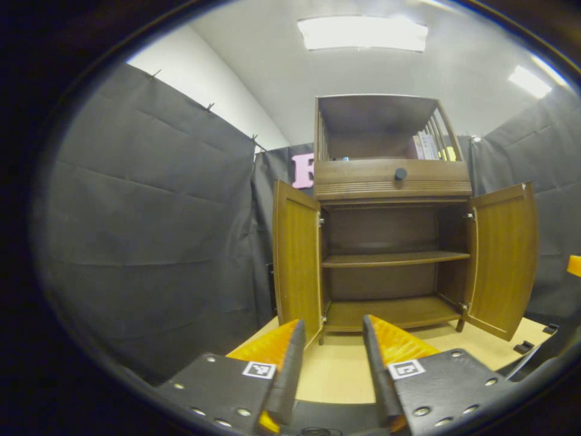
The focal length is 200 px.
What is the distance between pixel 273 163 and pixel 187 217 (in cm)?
98.5

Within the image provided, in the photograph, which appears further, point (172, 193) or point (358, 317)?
point (172, 193)

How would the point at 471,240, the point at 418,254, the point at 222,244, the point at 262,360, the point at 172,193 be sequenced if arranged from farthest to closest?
the point at 222,244, the point at 172,193, the point at 418,254, the point at 471,240, the point at 262,360

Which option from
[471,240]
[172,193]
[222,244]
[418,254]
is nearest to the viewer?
[471,240]

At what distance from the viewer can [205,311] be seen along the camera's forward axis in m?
0.94

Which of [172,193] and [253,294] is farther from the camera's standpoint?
[253,294]

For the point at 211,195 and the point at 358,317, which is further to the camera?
the point at 211,195

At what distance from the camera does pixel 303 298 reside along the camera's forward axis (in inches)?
20.19

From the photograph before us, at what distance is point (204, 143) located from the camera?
1143 mm

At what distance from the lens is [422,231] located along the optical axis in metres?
0.82

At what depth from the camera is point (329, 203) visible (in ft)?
2.18

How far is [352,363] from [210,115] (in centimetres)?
179.7

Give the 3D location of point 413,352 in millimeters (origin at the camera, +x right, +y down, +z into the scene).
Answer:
(64, 88, 66)

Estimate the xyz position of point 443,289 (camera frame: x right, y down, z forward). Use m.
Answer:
(0.717, 0.398, 0.654)

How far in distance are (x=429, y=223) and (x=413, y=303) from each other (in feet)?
1.57

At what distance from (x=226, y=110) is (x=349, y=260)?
200.6 cm

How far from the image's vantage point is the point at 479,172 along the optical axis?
847mm

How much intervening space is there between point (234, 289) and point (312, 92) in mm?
2678

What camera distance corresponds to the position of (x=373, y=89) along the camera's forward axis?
1810 millimetres

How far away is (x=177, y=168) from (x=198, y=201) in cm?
26.7

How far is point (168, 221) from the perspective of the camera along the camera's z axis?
87.4 cm

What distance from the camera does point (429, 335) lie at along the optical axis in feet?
1.58

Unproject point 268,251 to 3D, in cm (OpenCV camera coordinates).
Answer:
(-17.3, 28.6, 144.8)
